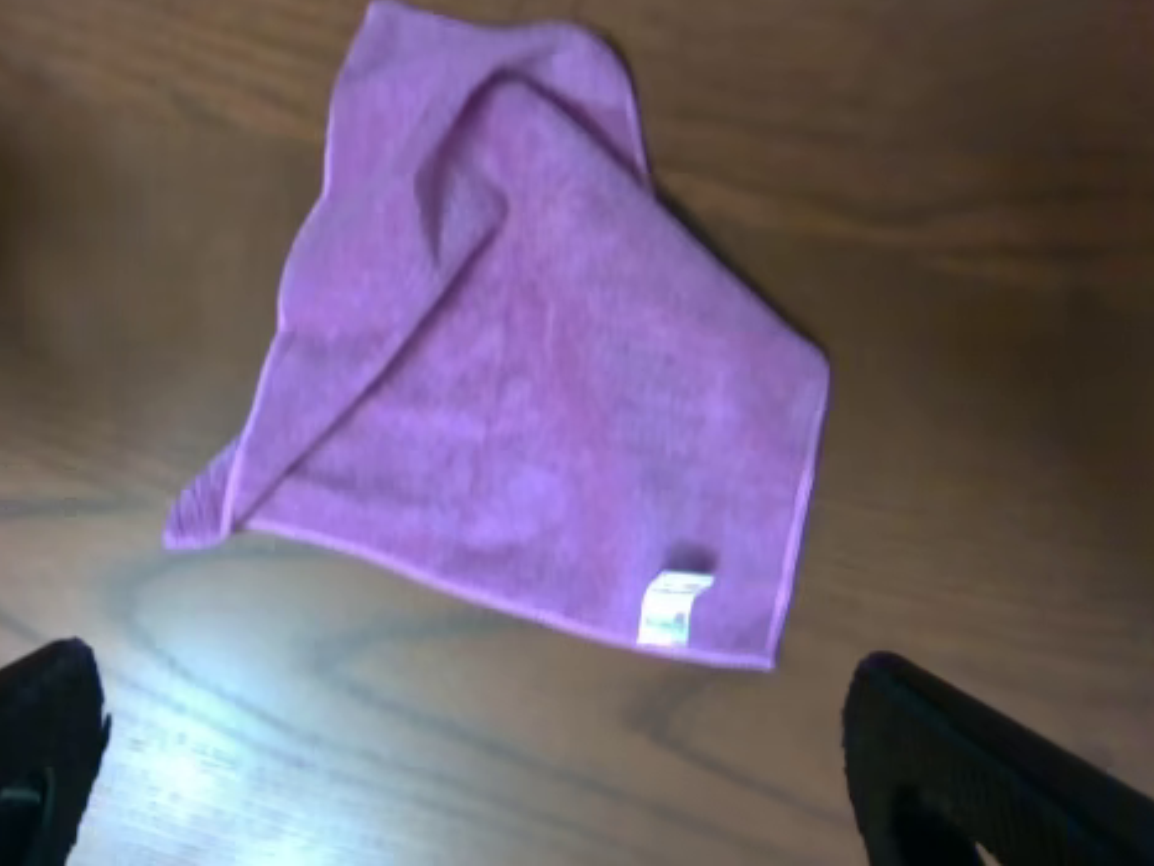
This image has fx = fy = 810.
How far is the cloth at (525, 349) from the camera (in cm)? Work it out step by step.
Physical span: about 24.7 cm
Edges: (470, 600), (594, 37)
Apparent span = sqrt((594 - 470)^2 + (600 - 37)^2) = 576 px
Depth = focal length * physical span / apparent span = 810 * 24.7 / 576 = 34.7 cm
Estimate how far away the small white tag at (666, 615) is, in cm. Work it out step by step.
Physical span: about 3.2 cm
Edges: (654, 645), (685, 572)
Apparent span = sqrt((685 - 654)^2 + (645 - 572)^2) = 79 px
Depth = focal length * physical span / apparent span = 810 * 3.2 / 79 = 32.8 cm
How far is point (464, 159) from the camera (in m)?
0.342
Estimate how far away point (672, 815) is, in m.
0.324
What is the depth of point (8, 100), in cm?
39.1
